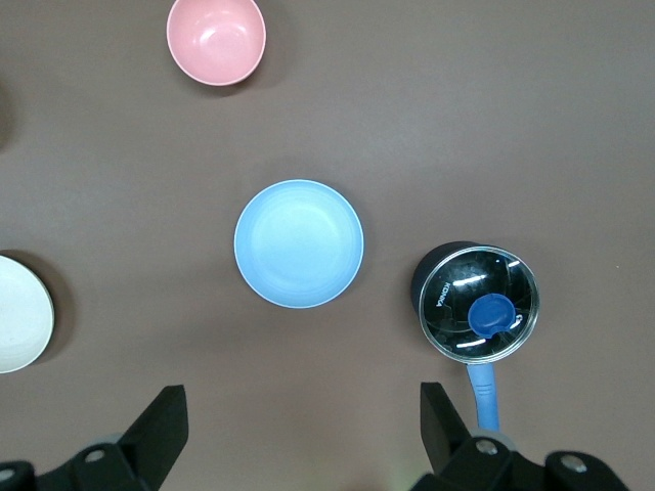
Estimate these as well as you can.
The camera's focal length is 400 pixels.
- Checking: how far is the light blue plate at pixel (299, 244) from my camera right now?
A. 1298 millimeters
B. 622 millimeters
- B
- Could you tell me the width of the light blue plate at pixel (299, 244)?
A. 199 millimeters
B. 136 millimeters
- A
- In three-dimensional space, how far apart are the beige plate at pixel (20, 312) and the light blue plate at pixel (299, 244)?
A. 456 millimeters
B. 898 millimeters
C. 3483 millimeters
D. 1768 millimeters
- A
- How far does the beige plate at pixel (20, 312) lie from the point of view of this shot?
A. 173 millimeters
B. 623 millimeters
C. 1181 millimeters
D. 329 millimeters
- B
